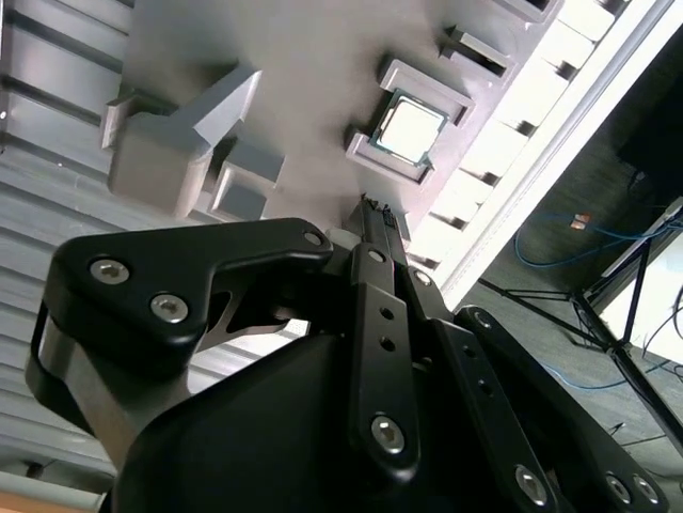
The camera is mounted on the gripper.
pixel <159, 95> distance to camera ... 26.3 cm
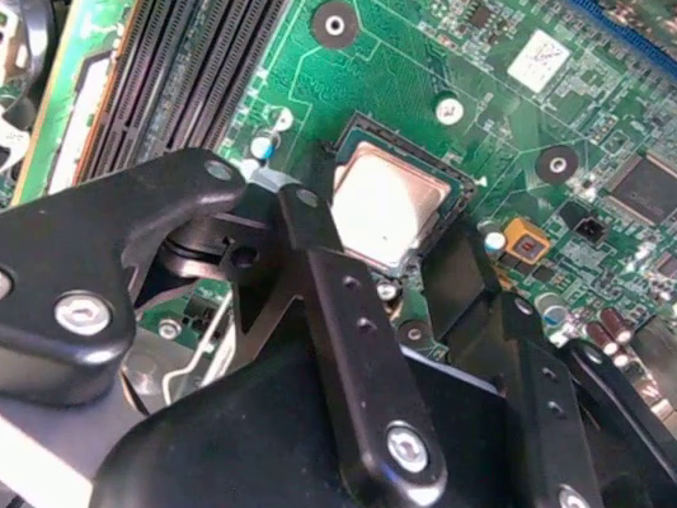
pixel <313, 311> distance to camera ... 8.3 cm
